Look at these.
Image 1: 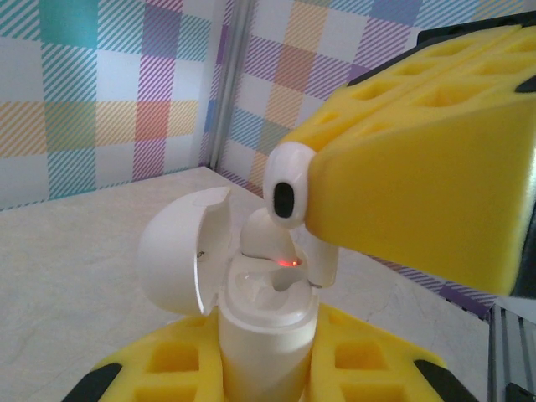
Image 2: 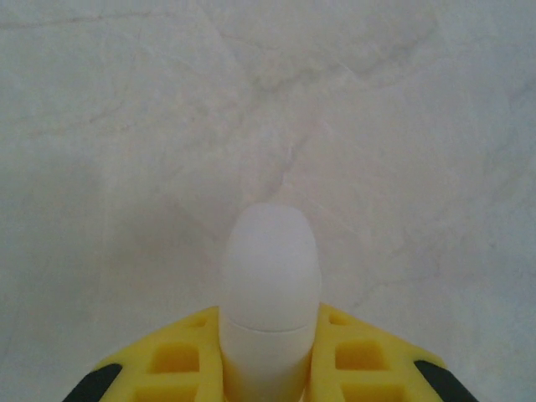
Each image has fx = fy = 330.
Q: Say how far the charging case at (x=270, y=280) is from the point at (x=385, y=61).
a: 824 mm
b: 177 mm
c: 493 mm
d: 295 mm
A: b
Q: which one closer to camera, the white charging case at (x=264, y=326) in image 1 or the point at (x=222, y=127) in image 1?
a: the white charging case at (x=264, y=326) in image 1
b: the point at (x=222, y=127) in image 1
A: a
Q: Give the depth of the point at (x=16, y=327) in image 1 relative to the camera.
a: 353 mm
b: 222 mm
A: a
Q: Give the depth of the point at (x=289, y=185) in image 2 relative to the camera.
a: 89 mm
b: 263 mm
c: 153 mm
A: c
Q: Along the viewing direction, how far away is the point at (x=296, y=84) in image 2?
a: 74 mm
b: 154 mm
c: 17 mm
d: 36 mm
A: b
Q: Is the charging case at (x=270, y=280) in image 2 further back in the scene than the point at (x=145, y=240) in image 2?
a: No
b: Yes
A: a
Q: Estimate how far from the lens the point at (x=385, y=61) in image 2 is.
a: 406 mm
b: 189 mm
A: b
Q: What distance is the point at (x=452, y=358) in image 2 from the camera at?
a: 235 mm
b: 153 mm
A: a
